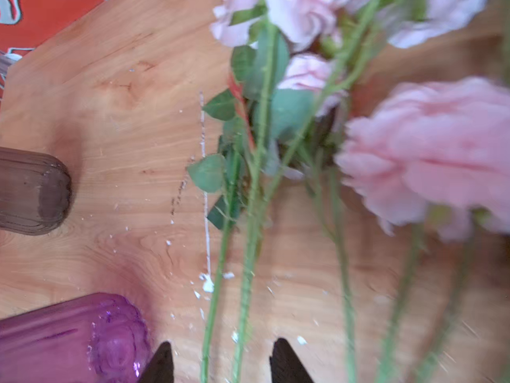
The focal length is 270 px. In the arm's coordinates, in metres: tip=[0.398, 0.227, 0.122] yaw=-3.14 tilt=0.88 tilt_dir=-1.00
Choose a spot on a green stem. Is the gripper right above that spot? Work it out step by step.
Green stem: at (412, 260)
Spot straight below the gripper: (306, 312)
Offset right in the image ≈ 0.064 m
Offset up in the image ≈ 0.031 m
Image right, in the arm's axes = (cos(yaw), sin(yaw)) = (cos(-3.14), sin(-3.14)) = (-1.000, -0.002)
Image up, in the arm's axes = (-sin(yaw), cos(yaw)) = (0.002, -1.000)
Move = offset right × image right + offset up × image up = 0.064 × (-1.000, -0.002) + 0.031 × (0.002, -1.000) = (-0.064, -0.031) m
Goal = tip + move = (0.398, 0.227) + (-0.064, -0.031) = (0.334, 0.196) m
Distance to move = √((-0.064)² + (-0.031)²) = 0.071 m
Lined up (within 0.02 m)? 0.071 ≥ 0.02, so no
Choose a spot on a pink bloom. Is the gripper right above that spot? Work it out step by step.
Pink bloom: at (454, 146)
Spot straight below the gripper: (306, 312)
Offset right in the image ≈ 0.080 m
Offset up in the image ≈ 0.069 m
Image right, in the arm's axes = (cos(yaw), sin(yaw)) = (cos(-3.14), sin(-3.14)) = (-1.000, -0.002)
Image up, in the arm's axes = (-sin(yaw), cos(yaw)) = (0.002, -1.000)
Move = offset right × image right + offset up × image up = 0.080 × (-1.000, -0.002) + 0.069 × (0.002, -1.000) = (-0.080, -0.069) m
Goal = tip + move = (0.398, 0.227) + (-0.080, -0.069) = (0.318, 0.158) m
Distance to move = √((-0.080)² + (-0.069)²) = 0.106 m
Lined up (within 0.02 m)? 0.106 ≥ 0.02, so no
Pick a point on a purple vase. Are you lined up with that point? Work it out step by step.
Purple vase: at (31, 380)
Spot straight below the gripper: (306, 312)
Offset right in the image ≈ -0.152 m
Offset up in the image ≈ -0.038 m
Image right, in the arm's axes = (cos(yaw), sin(yaw)) = (cos(-3.14), sin(-3.14)) = (-1.000, -0.002)
Image up, in the arm's axes = (-sin(yaw), cos(yaw)) = (0.002, -1.000)
Move = offset right × image right + offset up × image up = -0.152 × (-1.000, -0.002) + (-0.038) × (0.002, -1.000) = (0.152, 0.038) m
Goal = tip + move = (0.398, 0.227) + (0.152, 0.038) = (0.550, 0.265) m
Distance to move = √(0.152² + 0.038²) = 0.157 m
Lined up (within 0.02 m)? 0.157 ≥ 0.02, so no
